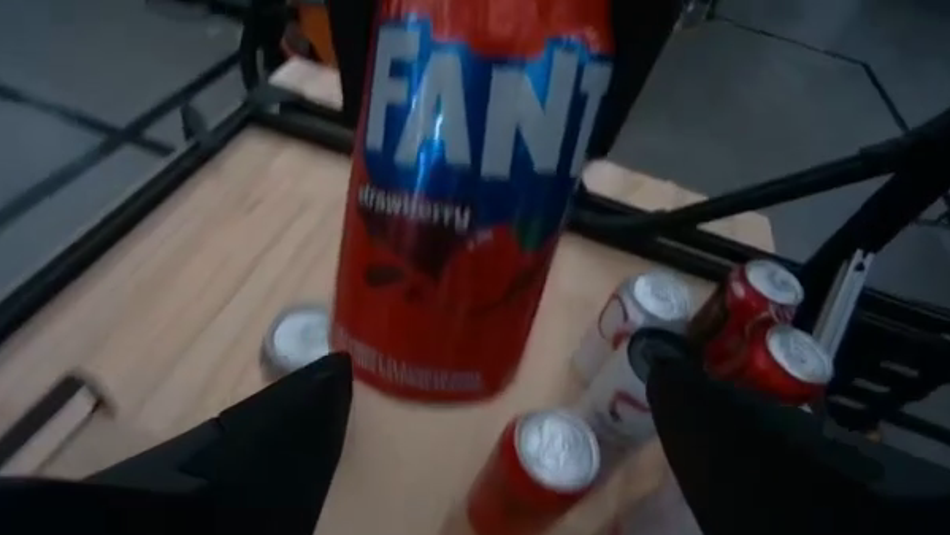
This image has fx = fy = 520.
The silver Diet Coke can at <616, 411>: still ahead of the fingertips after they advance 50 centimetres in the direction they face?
no
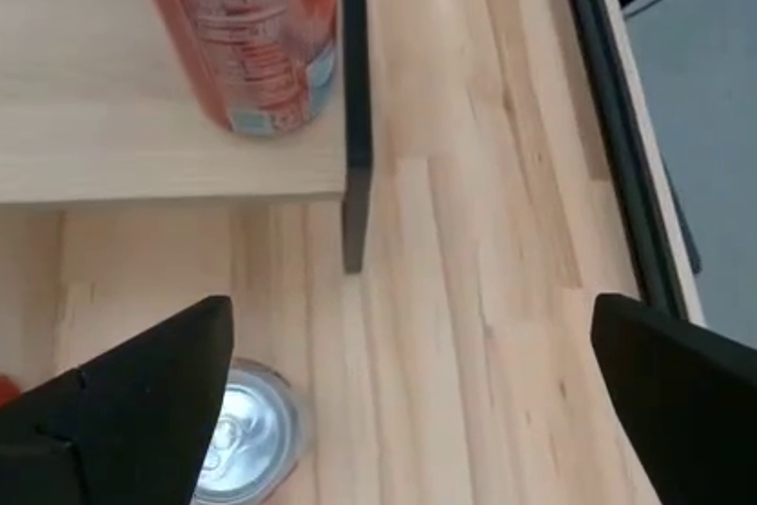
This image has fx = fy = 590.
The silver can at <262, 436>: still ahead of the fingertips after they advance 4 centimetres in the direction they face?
yes
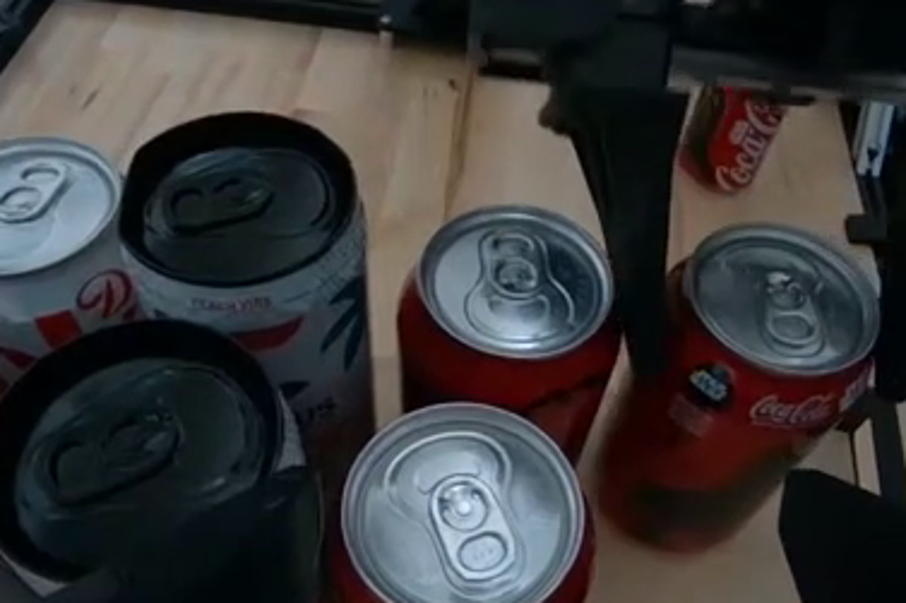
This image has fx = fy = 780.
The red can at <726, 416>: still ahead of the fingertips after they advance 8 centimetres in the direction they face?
yes
